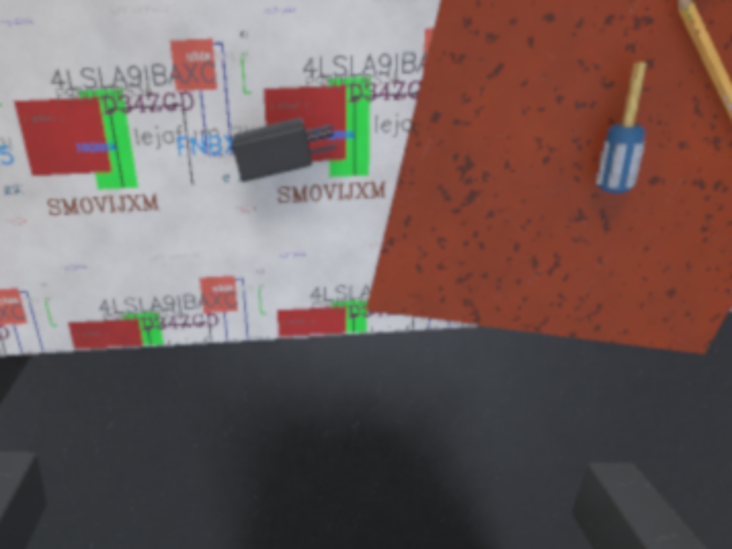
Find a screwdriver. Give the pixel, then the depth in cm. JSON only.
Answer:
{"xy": [624, 142], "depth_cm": 43.4}

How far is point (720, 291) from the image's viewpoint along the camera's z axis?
522mm

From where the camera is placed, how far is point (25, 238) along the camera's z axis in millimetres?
413

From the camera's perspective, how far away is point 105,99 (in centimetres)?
38.9

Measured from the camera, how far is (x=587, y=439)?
1.65 metres

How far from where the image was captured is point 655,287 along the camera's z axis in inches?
20.09

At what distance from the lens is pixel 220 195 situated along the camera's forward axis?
0.43m

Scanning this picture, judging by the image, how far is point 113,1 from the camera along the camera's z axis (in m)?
0.37

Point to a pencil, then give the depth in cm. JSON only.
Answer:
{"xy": [714, 64], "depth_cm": 43.9}

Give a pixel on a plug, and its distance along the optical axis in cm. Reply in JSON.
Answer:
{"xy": [277, 148], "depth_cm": 38.7}
